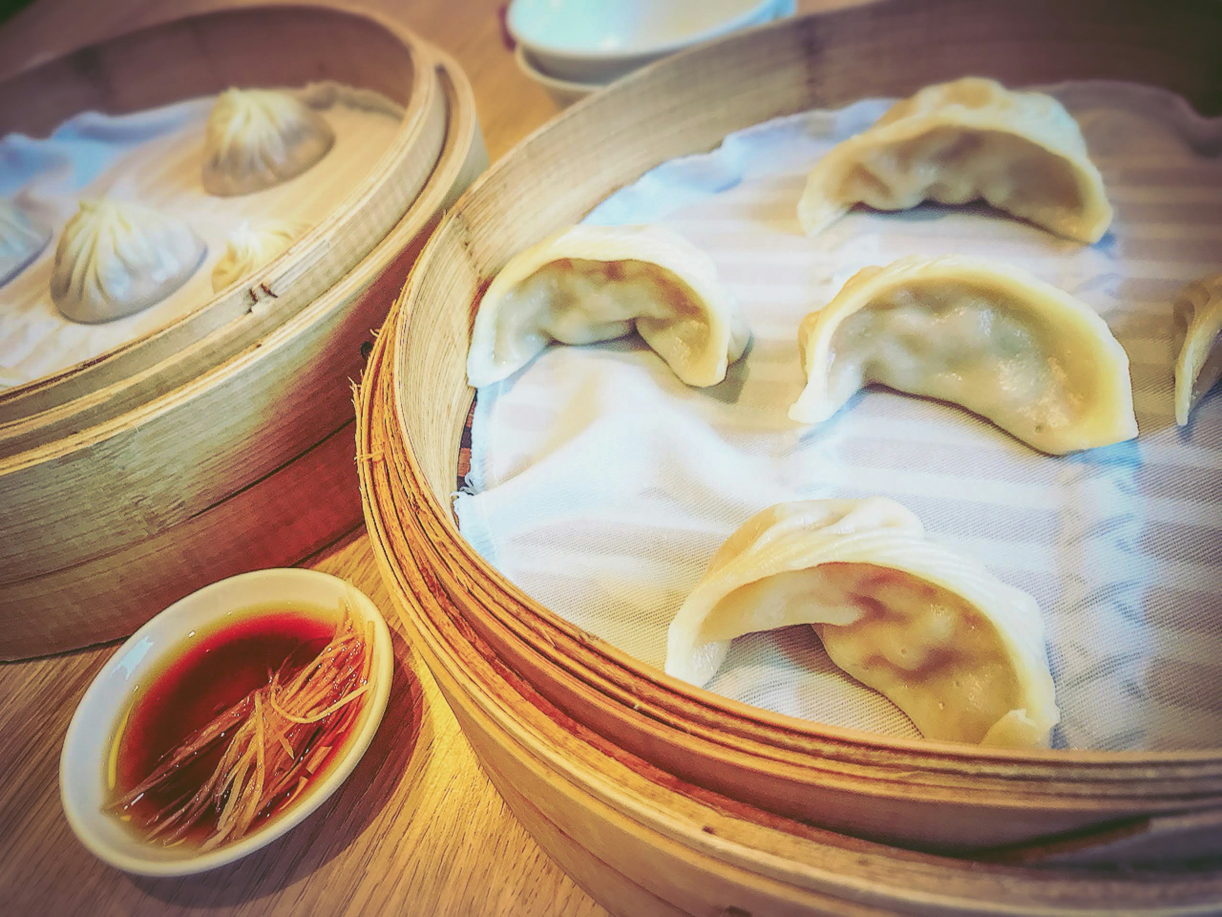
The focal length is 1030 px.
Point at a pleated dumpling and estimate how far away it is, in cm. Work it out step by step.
Position in the image: (879, 618)
Edge pixels: (714, 559), (1051, 680)
Span in the image = √((1051 - 714)² + (680 - 559)²) = 358 px
Real span ≈ 7.1 cm
Distance = focal length · real span / span in the image = 1030 · 7.1 / 358 = 20.4 cm
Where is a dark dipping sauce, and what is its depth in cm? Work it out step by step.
Position in the image: (203, 700)
Edge pixels: (120, 817), (293, 611)
Span in the image = √((293 - 120)² + (817 - 611)²) = 269 px
Real span ≈ 6.5 cm
Distance = focal length · real span / span in the image = 1030 · 6.5 / 269 = 24.9 cm
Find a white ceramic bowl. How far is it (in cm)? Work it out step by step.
Position in the image: (148, 662)
Edge pixels: (72, 828), (353, 588)
Span in the image = √((353 - 72)² + (828 - 588)²) = 370 px
Real span ≈ 8.5 cm
Distance = focal length · real span / span in the image = 1030 · 8.5 / 370 = 23.7 cm
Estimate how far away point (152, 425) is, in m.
0.24
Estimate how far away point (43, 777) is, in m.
0.26
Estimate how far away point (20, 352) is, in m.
0.31
